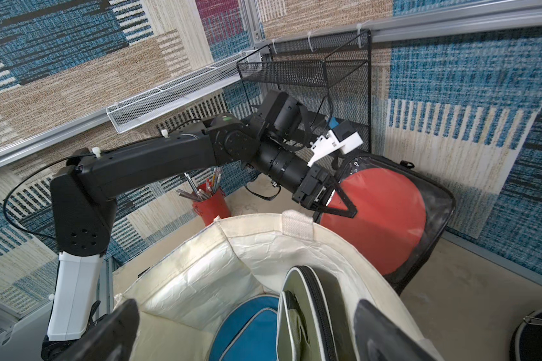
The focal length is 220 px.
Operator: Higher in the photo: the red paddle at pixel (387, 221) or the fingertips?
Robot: the red paddle at pixel (387, 221)
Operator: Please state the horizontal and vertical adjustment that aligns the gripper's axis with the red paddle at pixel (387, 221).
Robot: 221mm to the right, then 107mm down
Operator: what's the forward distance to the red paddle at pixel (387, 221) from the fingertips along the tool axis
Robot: approx. 230mm
